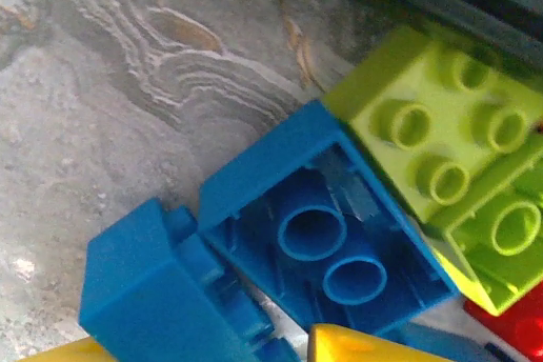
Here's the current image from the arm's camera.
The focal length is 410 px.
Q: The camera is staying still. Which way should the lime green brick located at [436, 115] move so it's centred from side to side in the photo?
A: left
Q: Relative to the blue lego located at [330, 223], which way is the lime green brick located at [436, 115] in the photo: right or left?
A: right
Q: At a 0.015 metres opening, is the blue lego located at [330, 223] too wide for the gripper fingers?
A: yes
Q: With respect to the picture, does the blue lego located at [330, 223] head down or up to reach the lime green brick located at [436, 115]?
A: up
